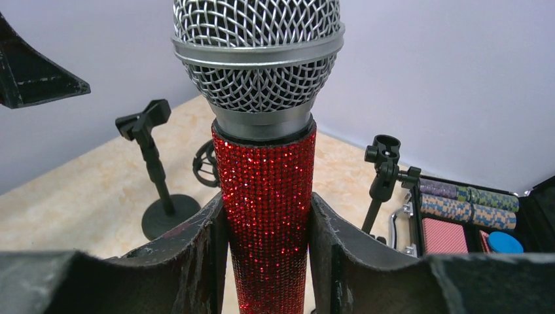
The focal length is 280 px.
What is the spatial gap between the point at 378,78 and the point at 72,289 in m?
0.673

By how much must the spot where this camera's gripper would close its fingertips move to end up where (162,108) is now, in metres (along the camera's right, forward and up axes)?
(-0.166, 0.268, 0.095)

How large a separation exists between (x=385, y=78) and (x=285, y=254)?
0.593 meters

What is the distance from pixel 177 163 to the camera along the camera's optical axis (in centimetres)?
66.2

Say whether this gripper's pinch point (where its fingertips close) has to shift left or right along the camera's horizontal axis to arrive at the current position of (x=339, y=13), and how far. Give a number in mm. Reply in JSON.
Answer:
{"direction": "right", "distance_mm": 21}

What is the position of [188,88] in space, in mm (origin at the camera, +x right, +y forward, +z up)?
(-298, 939, 234)

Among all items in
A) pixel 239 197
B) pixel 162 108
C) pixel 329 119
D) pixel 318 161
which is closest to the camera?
pixel 239 197

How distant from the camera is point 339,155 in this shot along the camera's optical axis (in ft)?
2.279

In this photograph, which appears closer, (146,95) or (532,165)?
(532,165)

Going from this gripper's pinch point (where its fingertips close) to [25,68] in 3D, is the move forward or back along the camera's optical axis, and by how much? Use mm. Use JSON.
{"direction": "forward", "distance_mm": 141}

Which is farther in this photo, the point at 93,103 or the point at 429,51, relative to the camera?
the point at 93,103

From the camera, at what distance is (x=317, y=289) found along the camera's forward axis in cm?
11.7

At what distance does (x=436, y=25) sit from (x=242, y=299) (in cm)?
57.6

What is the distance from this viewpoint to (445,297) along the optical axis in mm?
36

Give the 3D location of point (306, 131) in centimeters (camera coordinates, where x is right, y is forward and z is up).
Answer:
(1.0, 9.8, 0.9)

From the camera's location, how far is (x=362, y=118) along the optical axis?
705 mm

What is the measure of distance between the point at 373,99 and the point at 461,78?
0.179 meters

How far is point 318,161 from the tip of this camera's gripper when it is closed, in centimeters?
53.7

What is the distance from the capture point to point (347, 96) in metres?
0.697

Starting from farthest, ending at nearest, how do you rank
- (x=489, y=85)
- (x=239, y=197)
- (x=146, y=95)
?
(x=146, y=95) > (x=489, y=85) > (x=239, y=197)

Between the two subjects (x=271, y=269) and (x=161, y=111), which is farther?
(x=161, y=111)

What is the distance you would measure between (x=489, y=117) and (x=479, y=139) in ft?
0.163

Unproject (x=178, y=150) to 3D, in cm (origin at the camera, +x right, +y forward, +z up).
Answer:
(-24.6, 70.0, 2.2)

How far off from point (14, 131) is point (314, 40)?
777mm

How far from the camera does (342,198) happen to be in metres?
0.586

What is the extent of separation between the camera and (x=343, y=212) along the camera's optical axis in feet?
1.831

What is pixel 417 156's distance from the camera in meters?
0.672
